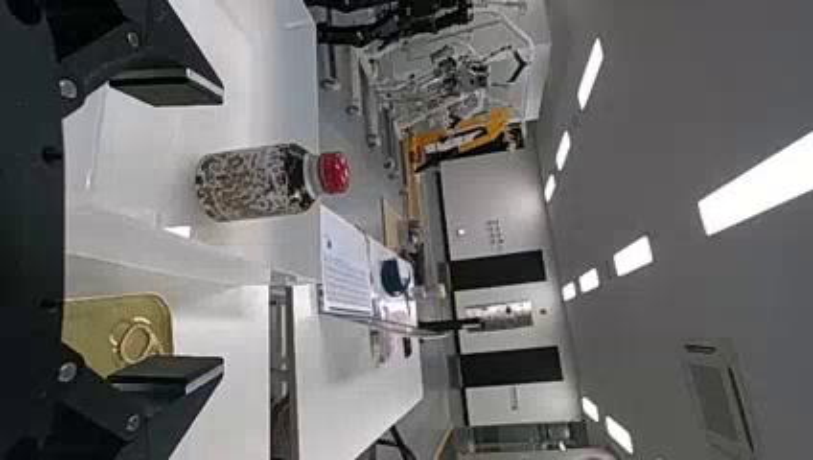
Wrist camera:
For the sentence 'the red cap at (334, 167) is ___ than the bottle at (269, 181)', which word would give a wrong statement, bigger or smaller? bigger
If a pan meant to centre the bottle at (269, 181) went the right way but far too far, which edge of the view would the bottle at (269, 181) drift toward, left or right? right
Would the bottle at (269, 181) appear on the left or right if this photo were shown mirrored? right
